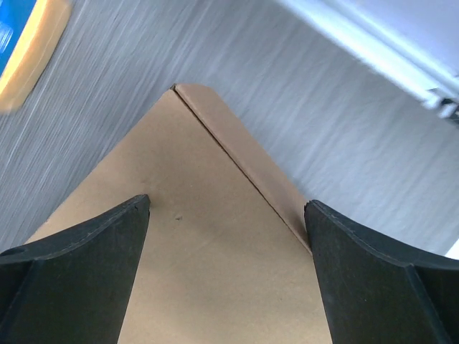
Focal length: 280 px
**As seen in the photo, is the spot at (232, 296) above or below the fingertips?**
The spot at (232, 296) appears below the fingertips in the photo.

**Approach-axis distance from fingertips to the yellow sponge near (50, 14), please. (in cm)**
Close to 14.6 cm.

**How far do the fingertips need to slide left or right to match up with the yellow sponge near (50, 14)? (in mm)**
Maybe 136 mm left.

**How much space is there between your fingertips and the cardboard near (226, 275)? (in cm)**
That's about 3.9 cm.

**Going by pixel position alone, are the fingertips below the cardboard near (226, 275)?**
No.

